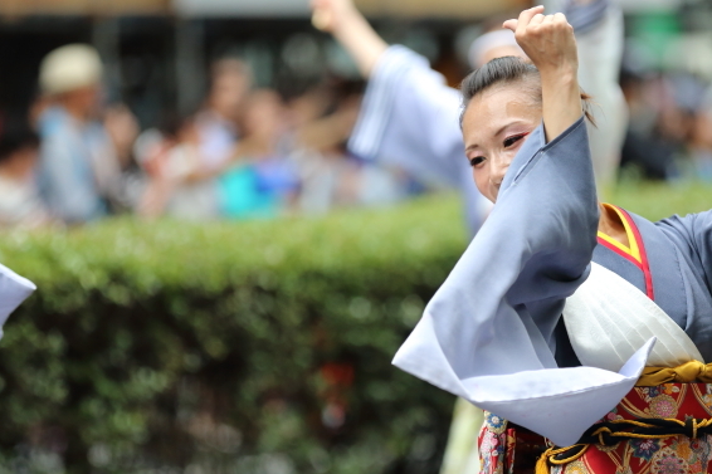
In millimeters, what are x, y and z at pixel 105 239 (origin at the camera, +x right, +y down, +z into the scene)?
(-924, 9, 9444)

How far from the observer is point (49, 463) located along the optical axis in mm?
9102

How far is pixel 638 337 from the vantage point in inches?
184

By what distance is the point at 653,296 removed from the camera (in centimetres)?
477

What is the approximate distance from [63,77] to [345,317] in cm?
414

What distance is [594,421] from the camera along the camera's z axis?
4448 mm

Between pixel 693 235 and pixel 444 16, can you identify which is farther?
pixel 444 16

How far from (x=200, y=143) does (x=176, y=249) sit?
6048 mm

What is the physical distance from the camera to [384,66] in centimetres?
792

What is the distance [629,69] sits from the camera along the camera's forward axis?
2031 centimetres

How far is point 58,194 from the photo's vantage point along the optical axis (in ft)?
43.7

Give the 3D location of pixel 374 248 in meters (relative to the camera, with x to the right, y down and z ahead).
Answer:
(0.07, 0.05, 10.30)

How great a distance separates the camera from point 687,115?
21.0 m

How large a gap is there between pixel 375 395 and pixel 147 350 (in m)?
1.34

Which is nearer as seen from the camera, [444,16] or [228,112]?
[228,112]

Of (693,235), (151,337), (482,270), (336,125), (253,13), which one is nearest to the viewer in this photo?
(482,270)

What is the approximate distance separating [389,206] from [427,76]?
5867 millimetres

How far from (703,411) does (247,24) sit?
18.1 m

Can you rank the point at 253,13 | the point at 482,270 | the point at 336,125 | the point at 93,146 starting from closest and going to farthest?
1. the point at 482,270
2. the point at 93,146
3. the point at 336,125
4. the point at 253,13

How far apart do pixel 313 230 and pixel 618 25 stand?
3.36 m

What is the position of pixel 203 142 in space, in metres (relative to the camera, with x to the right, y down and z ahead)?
(-0.93, -0.57, 15.60)

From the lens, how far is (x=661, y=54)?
1100 inches

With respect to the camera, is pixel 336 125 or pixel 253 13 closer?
pixel 336 125
